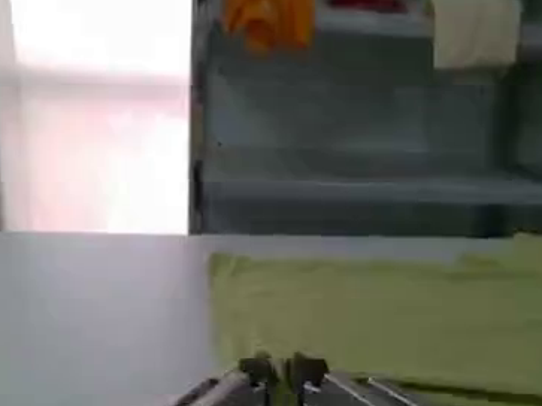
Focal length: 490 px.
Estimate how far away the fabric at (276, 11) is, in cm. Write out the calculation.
Real span ≈ 18.3 cm
Endpoints: (223, 11), (314, 11)
Span in the image = 314 - 223 = 91 px
Distance = focal length · real span / span in the image = 490 · 18.3 / 91 = 98.5 cm
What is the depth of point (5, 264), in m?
0.456
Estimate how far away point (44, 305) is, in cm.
38.7
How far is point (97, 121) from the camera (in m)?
1.565
